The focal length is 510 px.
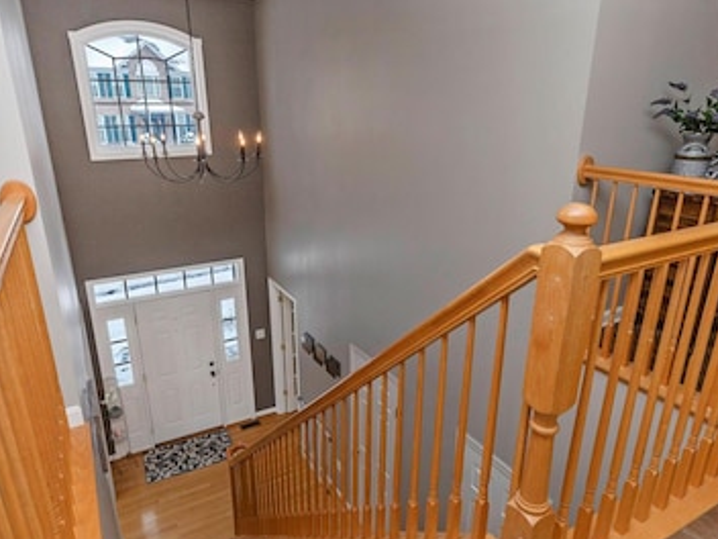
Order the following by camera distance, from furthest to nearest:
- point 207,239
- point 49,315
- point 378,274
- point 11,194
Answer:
point 207,239 > point 378,274 > point 49,315 > point 11,194

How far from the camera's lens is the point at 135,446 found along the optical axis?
233 inches

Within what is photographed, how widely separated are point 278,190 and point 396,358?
411 cm

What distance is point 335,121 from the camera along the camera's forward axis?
4100mm

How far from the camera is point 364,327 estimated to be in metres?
4.19

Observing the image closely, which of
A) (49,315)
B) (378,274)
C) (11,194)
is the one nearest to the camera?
(11,194)

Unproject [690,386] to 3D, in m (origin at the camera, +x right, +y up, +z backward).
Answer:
(0.94, -0.33, -1.44)

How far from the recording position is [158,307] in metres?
5.81

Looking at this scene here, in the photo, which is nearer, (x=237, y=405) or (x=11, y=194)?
(x=11, y=194)

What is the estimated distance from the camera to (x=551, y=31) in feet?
7.35

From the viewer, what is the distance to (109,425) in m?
5.61

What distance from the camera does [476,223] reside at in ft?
9.16

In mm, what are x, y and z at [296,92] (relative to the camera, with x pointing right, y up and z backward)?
(-577, 1618, -4665)

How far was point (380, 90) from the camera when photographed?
3.46m

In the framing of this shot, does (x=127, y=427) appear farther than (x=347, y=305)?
Yes

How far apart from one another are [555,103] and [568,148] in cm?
21

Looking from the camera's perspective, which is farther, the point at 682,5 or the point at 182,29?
the point at 182,29

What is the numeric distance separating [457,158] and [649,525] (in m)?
1.95

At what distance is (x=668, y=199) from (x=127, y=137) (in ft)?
15.8

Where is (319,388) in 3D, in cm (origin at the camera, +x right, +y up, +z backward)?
(-43, -127, -534)

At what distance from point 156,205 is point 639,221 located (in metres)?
4.60

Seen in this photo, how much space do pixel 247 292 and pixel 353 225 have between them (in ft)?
8.41

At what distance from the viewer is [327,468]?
8.27 ft
